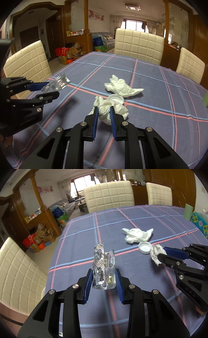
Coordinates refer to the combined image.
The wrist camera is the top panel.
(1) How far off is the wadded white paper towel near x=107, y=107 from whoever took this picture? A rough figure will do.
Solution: ~12 centimeters
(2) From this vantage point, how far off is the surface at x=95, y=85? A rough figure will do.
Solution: ~25 centimeters
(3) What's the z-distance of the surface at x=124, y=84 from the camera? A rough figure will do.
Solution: ~21 centimeters
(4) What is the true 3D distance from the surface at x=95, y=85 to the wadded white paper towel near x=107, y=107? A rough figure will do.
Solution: ~14 centimeters
